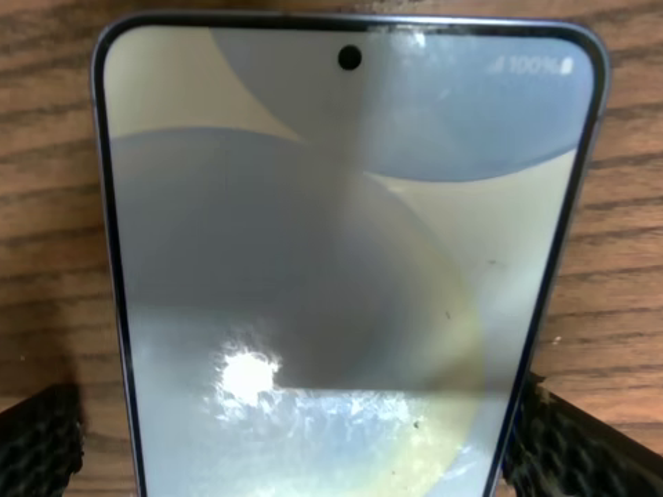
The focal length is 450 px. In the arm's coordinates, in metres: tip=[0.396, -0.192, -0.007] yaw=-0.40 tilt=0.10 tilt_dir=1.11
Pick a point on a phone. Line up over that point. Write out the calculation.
Phone: pixel (344, 152)
Going straight down, the gripper lands at: (271, 407)
Offset right in the picture ≈ 0.011 m
Offset up in the picture ≈ 0.054 m
Picture right, in the arm's axes = (cos(yaw), sin(yaw)) = (cos(-0.40), sin(-0.40)) = (0.921, -0.389)
Picture up, in the arm's axes = (-sin(yaw), cos(yaw)) = (0.389, 0.921)
Move = offset right * picture right + offset up * picture up = 0.011 * (0.921, -0.389) + 0.054 * (0.389, 0.921) = (0.031, 0.045) m
Goal = tip + move = (0.396, -0.192) + (0.031, 0.045) = (0.427, -0.147) m
Length of the move = sqrt(0.031^2 + 0.045^2) = 0.055 m
Already lined up (within 0.02 m)? 0.055 >= 0.02, so no
